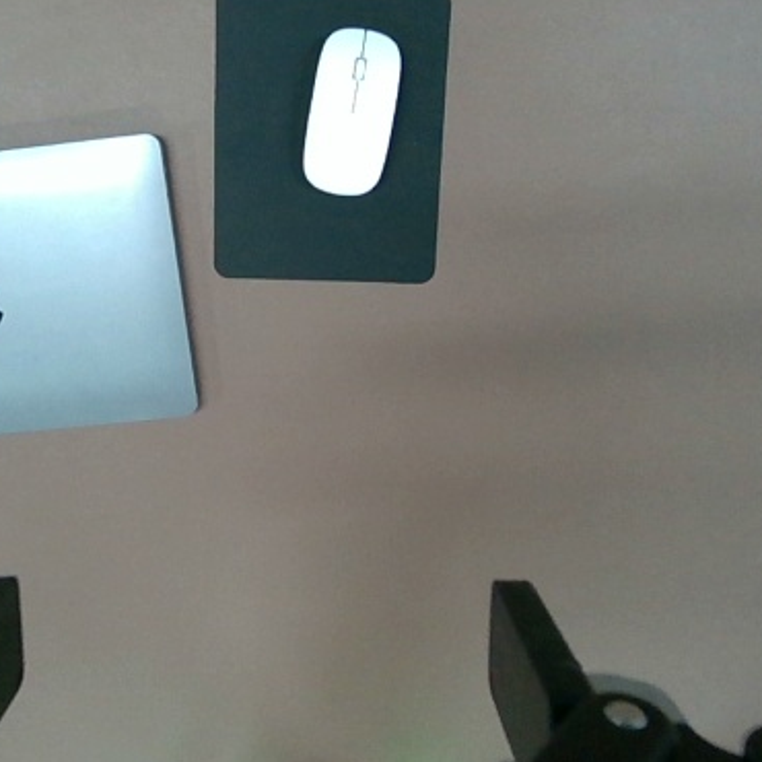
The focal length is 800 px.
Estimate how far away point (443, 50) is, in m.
0.564
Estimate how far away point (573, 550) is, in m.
0.648
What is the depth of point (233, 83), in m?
0.569
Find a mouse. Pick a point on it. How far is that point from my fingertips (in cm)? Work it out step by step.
Where the fingertips would meet: pixel (255, 621), depth ≈ 16.4 cm
Mouse: pixel (355, 85), depth ≈ 54.8 cm
Forward = object depth - fingertip depth = 54.8 - 16.4 = 38.4 cm
Right of the fingertips ≈ 4.5 cm
Down from the fingertips ≈ -22.3 cm
Total distance = sqrt(forward^2 + right^2 + down^2) = sqrt(38.4^2 + 4.5^2 + (-22.3)^2) = 44.6 cm
